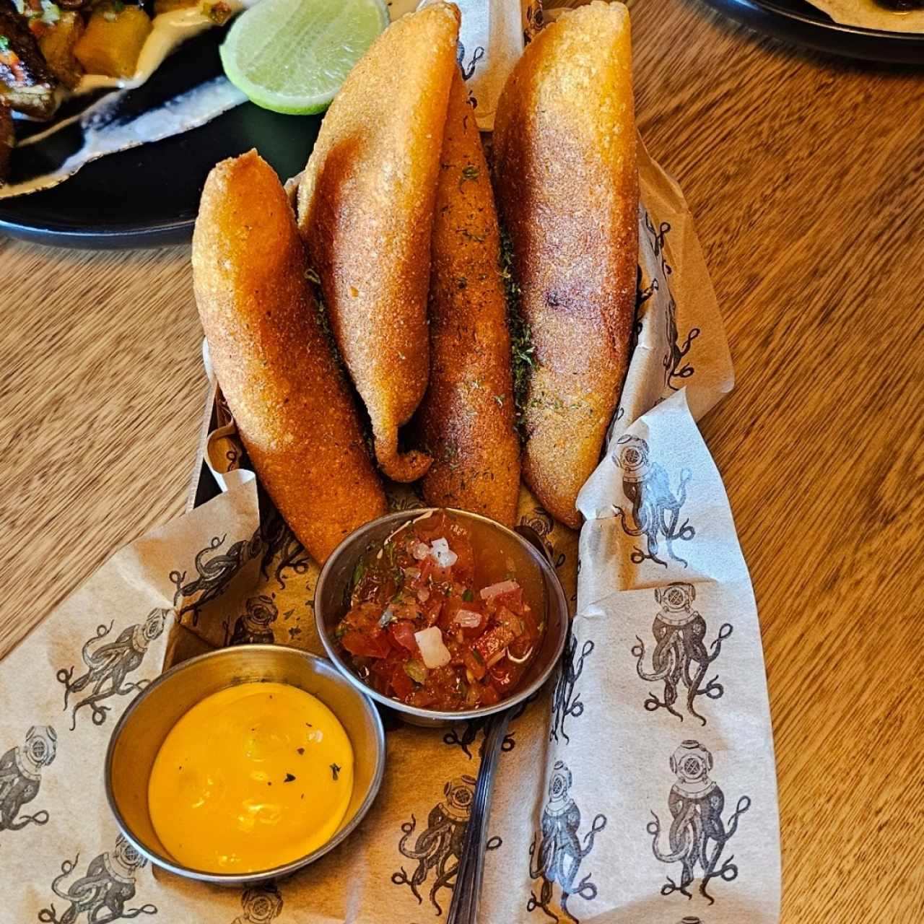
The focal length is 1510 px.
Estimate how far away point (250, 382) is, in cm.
36.3
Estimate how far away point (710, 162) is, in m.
0.471
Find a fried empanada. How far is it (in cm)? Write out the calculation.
Location: (469, 337)
Opposite edges: (458, 75), (473, 511)
Size in the image = sqrt((473 - 458)^2 + (511 - 75)^2) = 436 px
Actual size: about 11.3 cm
Distance from the camera = focal length * actual size / size in the image = 1510 * 11.3 / 436 = 39.1 cm
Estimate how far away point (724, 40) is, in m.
0.504
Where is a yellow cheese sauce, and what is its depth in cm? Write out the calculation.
Location: (251, 779)
Opposite edges: (157, 834), (342, 725)
Size in the image = sqrt((342 - 157)^2 + (834 - 725)^2) = 215 px
Actual size: about 4.9 cm
Distance from the camera = focal length * actual size / size in the image = 1510 * 4.9 / 215 = 34.4 cm
